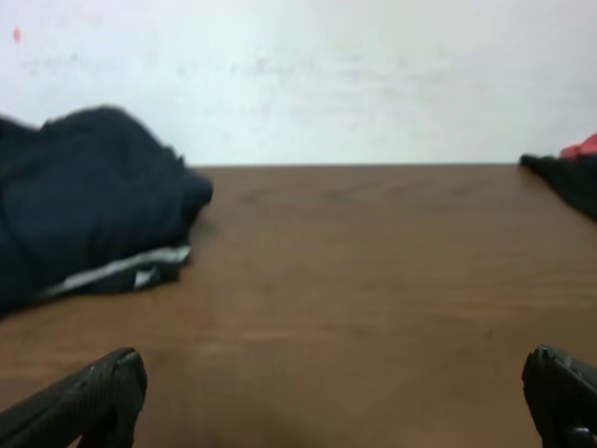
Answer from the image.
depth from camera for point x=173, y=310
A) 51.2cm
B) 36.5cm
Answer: B) 36.5cm
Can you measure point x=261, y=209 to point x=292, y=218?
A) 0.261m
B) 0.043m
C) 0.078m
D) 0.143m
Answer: B) 0.043m
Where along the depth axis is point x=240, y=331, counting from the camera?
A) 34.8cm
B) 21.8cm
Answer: A) 34.8cm
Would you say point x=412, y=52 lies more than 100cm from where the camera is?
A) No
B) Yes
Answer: A) No
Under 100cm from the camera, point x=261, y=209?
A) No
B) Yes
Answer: B) Yes
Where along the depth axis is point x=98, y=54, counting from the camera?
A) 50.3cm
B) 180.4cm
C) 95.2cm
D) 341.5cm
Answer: A) 50.3cm
